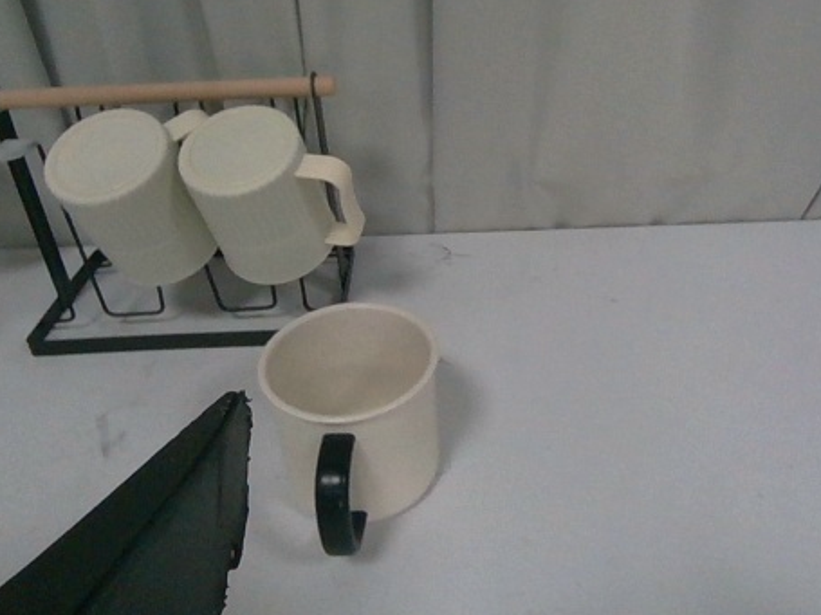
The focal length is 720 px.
the cup @ [349, 370] camera range:
43.7 centimeters.
the cup @ [349, 370] lateral displacement:
Left 7.4 centimeters.
